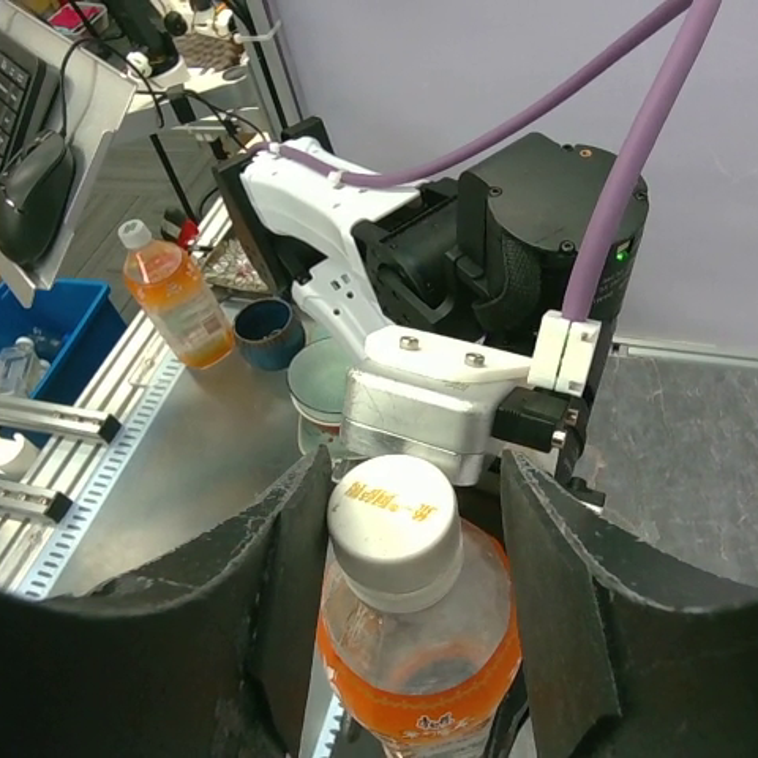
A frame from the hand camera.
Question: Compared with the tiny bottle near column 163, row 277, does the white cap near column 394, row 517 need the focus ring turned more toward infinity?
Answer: No.

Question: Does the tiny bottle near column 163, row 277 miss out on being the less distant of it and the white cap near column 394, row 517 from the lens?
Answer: Yes.

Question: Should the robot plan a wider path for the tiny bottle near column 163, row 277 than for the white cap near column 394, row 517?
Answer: Yes.

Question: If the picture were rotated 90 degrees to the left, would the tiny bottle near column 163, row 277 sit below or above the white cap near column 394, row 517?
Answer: Below.

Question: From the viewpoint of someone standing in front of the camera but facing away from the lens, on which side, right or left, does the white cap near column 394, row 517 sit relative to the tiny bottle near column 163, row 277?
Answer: Right.

